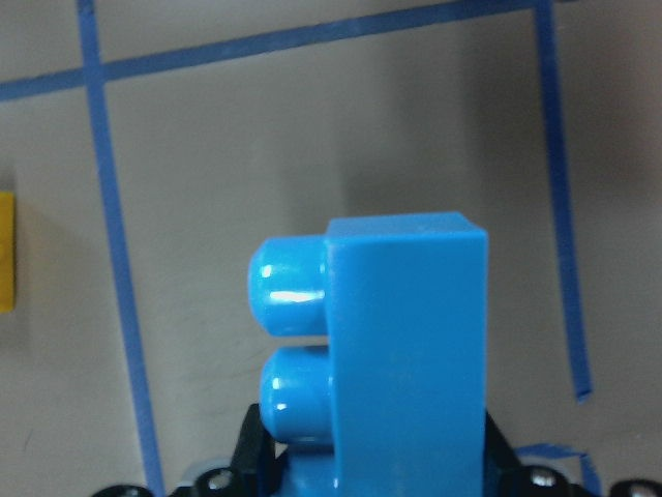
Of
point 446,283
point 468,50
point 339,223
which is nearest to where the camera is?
point 446,283

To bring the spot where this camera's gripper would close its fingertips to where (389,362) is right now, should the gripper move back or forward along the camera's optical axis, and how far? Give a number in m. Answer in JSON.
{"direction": "back", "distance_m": 0.036}

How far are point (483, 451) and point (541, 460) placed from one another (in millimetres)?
159

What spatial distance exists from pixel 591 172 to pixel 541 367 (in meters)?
0.103

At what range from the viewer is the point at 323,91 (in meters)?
0.242

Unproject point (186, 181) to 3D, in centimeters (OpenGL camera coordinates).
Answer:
(-7.6, 3.5, -24.7)

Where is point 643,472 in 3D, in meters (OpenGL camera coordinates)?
(0.164, -0.117, -0.251)

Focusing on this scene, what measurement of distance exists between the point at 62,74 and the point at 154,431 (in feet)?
0.628

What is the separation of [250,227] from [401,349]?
14.3 cm

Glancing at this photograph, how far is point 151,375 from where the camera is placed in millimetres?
254

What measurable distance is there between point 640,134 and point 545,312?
0.101 m

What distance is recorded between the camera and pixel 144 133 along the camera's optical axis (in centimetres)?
24.5

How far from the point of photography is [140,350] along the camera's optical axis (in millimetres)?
253

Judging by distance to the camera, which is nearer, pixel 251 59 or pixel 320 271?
pixel 320 271

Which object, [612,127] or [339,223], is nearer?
[339,223]

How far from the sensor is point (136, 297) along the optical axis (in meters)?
0.251

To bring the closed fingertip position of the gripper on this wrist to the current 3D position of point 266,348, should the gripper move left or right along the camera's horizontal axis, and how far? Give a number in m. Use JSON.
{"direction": "left", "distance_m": 0.048}

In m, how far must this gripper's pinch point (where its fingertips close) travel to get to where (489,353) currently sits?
0.112

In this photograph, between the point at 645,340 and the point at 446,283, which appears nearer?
the point at 446,283

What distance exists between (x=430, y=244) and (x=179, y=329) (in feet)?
0.573

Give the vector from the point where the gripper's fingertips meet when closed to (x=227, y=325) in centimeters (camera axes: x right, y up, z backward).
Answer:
(-6.8, 1.8, -9.1)

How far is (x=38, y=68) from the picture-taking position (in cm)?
24.4

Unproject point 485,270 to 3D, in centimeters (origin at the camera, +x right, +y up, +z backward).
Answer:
(3.8, -0.5, -11.9)

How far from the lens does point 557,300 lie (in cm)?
24.7

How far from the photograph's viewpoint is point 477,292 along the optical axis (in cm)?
12.0

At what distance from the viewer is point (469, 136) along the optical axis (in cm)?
24.2

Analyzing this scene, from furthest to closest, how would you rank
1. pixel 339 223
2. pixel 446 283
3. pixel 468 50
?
pixel 468 50, pixel 339 223, pixel 446 283
